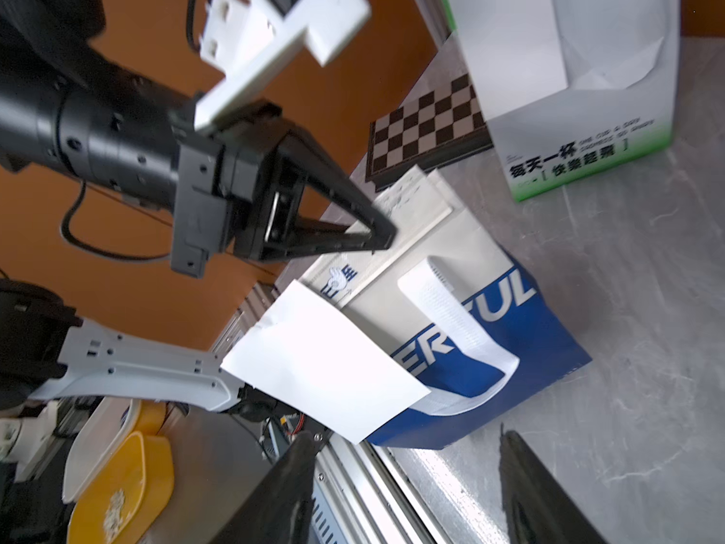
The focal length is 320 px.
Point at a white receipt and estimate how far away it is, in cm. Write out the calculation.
Location: (326, 364)
Endpoints: (259, 320), (380, 426)
Apparent size = sqrt((380 - 259)**2 + (426 - 320)**2) = 161 px
Actual size ~ 12.8 cm
Depth = focal length * actual size / apparent size = 320 * 12.8 / 161 = 25.4 cm
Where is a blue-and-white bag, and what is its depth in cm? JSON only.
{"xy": [481, 333], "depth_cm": 23.8}
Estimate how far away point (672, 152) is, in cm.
41.6
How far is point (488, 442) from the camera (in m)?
0.401
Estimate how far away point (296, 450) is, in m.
0.084
